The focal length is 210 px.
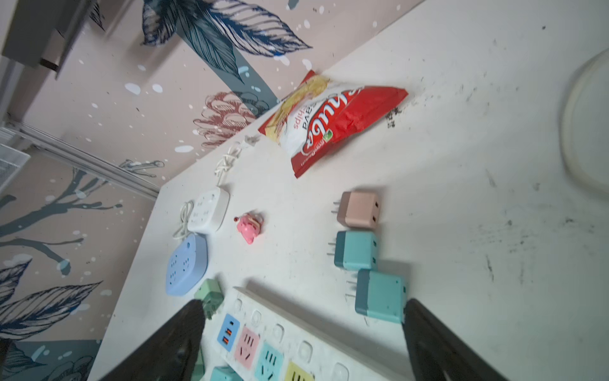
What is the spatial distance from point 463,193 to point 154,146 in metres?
0.824

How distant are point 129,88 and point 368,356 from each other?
2.416ft

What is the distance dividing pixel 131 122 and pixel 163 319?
20.53 inches

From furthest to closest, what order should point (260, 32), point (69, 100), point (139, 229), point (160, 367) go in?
point (139, 229) → point (69, 100) → point (260, 32) → point (160, 367)

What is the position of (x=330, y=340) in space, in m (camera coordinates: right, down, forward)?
(0.027, 0.148, 0.220)

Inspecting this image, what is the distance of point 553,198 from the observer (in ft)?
0.620

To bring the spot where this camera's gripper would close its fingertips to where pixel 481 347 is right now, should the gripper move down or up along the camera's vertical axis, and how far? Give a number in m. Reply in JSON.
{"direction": "down", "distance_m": 0.073}

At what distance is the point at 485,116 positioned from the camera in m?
0.251

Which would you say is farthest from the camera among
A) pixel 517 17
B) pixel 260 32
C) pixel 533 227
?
pixel 260 32

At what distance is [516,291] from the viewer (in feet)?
0.583

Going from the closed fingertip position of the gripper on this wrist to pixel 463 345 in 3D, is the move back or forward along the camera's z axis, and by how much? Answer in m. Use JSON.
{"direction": "back", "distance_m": 0.028}

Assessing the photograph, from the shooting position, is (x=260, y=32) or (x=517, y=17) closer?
(x=517, y=17)

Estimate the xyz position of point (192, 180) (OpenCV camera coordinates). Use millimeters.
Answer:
(-354, -20, 679)

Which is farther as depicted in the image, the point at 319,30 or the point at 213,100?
the point at 213,100

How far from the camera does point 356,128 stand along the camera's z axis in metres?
0.294

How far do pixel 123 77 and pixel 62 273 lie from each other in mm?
534

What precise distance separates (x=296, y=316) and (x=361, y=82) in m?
0.388

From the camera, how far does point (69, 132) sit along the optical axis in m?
0.640

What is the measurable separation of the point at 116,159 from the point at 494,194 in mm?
990

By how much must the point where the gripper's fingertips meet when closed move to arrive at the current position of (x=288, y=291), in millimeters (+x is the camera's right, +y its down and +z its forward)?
(-20, 88, 208)

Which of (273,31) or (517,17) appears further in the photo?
(273,31)

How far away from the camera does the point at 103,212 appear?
0.714 meters

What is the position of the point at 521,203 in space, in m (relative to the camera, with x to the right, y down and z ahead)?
(0.204, 0.015, 0.199)

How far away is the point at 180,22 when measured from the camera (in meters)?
0.451

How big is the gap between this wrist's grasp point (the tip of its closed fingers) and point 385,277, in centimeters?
14.9

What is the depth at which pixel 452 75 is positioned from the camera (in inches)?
11.84

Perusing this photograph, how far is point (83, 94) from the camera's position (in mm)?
558
